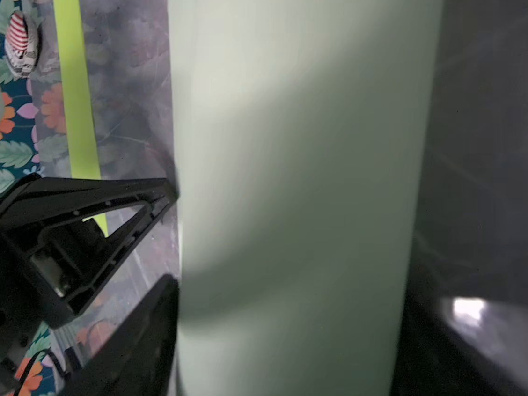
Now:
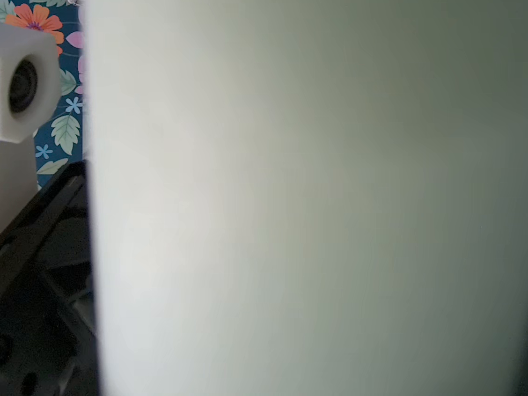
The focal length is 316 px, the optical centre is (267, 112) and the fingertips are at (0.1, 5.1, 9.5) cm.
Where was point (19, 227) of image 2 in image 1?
out of view
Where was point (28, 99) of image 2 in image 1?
out of view
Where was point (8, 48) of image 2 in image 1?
out of view
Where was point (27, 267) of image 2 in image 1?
out of view
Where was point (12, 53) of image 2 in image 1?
out of view
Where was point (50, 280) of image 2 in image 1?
[9, 238]
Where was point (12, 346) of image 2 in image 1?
out of view
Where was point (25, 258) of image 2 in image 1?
out of view
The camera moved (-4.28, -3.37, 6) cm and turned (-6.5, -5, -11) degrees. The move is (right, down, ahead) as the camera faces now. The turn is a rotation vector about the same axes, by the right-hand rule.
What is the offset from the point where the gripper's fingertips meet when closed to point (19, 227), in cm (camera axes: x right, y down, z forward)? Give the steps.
In image 1: out of view, so can't triangulate
Depth ≈ 12.0 cm
Right of the camera ≈ -9.5 cm
Down from the camera ≈ 4.1 cm
From the fingertips = (right, down, depth) - fingertips = (-9.5, 4.1, 12.0) - (0.1, 5.1, 9.5) = (-9.6, -1.0, 2.5) cm
Between the fingers? no
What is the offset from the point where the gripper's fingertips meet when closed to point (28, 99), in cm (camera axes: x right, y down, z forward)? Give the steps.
In image 1: out of view, so can't triangulate
Depth ≈ 10.1 cm
Right of the camera = (x - centre x) × depth / focal length = (28 - 267) × 10.1 / 316 = -7.6 cm
Down from the camera = (y - centre y) × depth / focal length = (99 - 112) × 10.1 / 316 = -0.4 cm
From the fingertips = (right, down, depth) - fingertips = (-7.6, -0.4, 10.1) - (0.1, 5.1, 9.5) = (-7.7, -5.5, 0.6) cm
Between the fingers? no
